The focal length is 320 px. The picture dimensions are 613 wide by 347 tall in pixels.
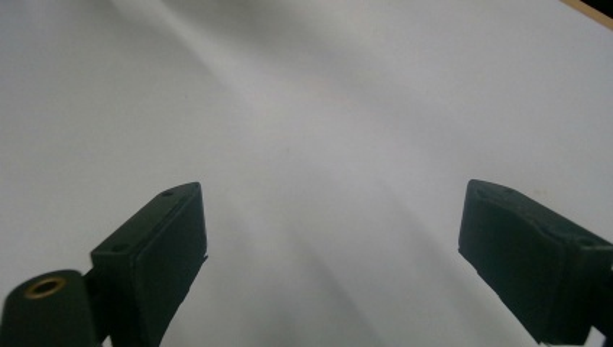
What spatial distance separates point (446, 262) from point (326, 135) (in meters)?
0.092

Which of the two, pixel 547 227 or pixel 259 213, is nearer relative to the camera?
pixel 547 227

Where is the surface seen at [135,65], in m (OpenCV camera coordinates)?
(-0.104, -0.066, 0.191)

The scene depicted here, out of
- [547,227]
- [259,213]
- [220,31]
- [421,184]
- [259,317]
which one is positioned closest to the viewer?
[547,227]

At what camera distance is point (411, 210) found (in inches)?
6.44

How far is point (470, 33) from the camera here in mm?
270

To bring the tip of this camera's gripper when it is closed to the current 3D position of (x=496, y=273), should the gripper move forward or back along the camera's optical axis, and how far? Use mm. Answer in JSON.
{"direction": "back", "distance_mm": 33}

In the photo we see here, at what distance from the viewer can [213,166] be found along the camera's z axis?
0.160 metres

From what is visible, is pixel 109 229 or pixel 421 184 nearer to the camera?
pixel 109 229

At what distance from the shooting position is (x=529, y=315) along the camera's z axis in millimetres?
70

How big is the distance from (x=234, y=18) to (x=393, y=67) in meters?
0.123

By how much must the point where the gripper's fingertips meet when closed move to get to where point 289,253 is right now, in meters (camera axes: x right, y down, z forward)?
(-0.016, 0.030, 0.030)

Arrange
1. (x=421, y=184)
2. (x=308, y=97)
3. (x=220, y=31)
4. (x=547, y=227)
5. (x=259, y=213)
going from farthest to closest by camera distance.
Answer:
(x=220, y=31) > (x=308, y=97) > (x=421, y=184) > (x=259, y=213) > (x=547, y=227)

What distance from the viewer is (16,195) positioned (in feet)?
0.454

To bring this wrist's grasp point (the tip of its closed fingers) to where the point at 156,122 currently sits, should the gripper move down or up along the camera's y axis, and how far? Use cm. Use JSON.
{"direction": "up", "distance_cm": 3.4}

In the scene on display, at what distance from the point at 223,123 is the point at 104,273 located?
0.126 metres

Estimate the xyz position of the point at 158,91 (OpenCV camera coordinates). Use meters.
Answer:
(-0.086, -0.047, 0.182)

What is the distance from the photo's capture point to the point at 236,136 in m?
0.173

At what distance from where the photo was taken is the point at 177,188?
0.089 meters

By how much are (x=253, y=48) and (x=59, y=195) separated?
143 mm

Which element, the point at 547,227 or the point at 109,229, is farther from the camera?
the point at 109,229

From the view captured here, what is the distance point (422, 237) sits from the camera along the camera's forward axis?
15.6 centimetres

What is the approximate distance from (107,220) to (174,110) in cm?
6.9

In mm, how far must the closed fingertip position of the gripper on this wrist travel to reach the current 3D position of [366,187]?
60

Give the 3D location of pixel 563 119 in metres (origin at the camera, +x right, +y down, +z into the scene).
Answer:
(0.185, -0.039, 0.224)

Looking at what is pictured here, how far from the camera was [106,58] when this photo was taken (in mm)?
191

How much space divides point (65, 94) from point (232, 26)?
114 mm
